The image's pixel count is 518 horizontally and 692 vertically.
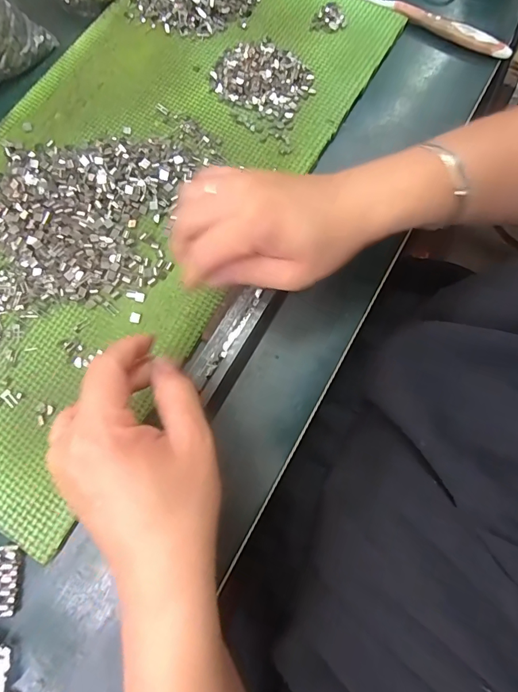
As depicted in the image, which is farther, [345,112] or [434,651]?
[345,112]

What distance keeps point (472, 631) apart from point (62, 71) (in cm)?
47.8

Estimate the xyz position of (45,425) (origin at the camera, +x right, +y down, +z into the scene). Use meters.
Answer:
(-0.144, 0.051, 0.292)

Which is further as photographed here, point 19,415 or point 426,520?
point 19,415

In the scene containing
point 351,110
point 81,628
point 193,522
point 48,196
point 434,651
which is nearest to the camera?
point 434,651

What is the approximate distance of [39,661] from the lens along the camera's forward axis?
10.95 inches

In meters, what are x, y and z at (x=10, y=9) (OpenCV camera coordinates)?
(-0.222, -0.300, 0.335)

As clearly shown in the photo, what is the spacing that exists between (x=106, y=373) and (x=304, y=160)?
236mm

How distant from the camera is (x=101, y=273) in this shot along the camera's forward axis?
30.8cm

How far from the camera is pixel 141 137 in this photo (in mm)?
337

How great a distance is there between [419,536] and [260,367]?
156mm

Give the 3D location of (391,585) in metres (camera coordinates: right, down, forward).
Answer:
(0.051, 0.090, 0.180)

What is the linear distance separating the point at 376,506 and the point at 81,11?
1.659 ft

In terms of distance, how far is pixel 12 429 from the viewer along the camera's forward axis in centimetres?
29.3

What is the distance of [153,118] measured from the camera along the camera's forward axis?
1.134 feet

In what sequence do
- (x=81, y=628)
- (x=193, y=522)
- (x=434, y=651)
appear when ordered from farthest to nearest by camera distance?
(x=81, y=628) > (x=193, y=522) > (x=434, y=651)

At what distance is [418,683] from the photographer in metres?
0.17

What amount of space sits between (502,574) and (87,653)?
24.2 centimetres

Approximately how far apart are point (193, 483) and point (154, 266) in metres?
0.17

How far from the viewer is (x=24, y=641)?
0.28 metres

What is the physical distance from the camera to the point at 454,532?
16.9 cm

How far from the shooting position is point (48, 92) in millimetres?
356

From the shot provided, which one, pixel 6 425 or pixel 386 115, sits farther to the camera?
pixel 386 115
